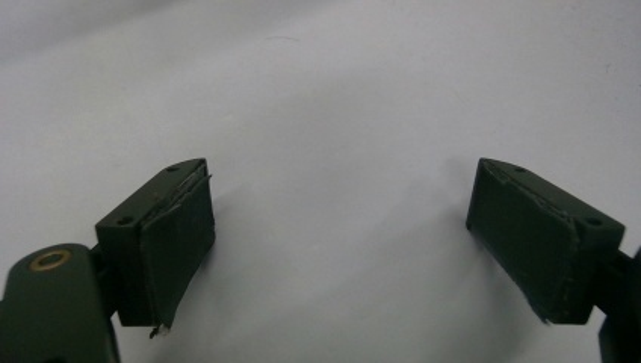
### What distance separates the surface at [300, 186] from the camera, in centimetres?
Around 11.5 centimetres.

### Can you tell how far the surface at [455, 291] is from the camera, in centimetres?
Around 10.1 centimetres.

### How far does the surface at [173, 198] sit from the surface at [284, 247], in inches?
Around 1.7 inches.

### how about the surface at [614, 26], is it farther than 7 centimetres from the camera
Yes.

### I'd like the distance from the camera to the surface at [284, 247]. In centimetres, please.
Around 10.6 centimetres.

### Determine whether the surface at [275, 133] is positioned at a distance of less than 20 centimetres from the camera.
Yes.

